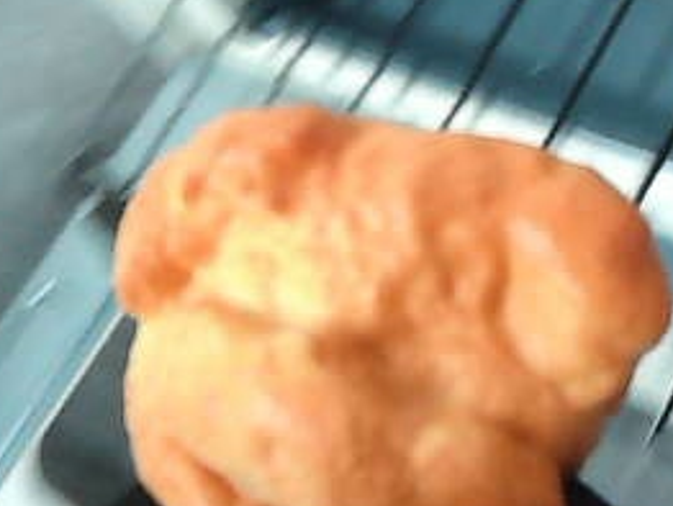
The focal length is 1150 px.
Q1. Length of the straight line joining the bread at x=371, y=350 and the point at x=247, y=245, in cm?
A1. 1.4cm

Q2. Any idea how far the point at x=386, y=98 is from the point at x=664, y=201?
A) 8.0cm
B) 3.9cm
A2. A)

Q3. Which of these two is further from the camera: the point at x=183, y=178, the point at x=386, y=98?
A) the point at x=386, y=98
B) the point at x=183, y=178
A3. A)

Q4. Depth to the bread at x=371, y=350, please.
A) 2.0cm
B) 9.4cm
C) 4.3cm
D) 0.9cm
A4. B)

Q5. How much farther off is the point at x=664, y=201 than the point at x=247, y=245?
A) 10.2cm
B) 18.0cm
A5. B)

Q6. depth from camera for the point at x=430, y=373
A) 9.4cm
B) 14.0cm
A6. A)

